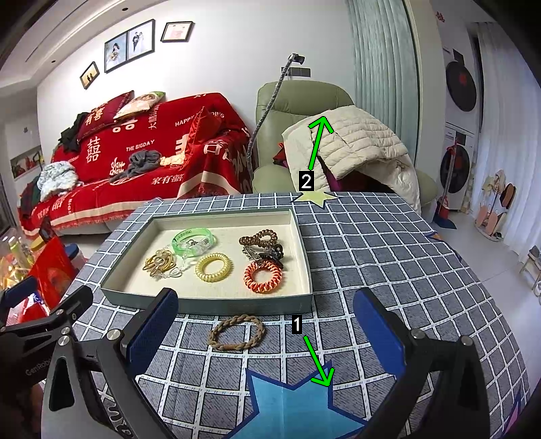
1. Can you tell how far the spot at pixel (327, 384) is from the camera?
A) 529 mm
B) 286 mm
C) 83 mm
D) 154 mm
D) 154 mm
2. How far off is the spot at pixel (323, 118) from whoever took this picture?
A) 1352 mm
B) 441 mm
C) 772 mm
C) 772 mm
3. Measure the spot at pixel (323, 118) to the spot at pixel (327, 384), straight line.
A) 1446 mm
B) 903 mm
B) 903 mm
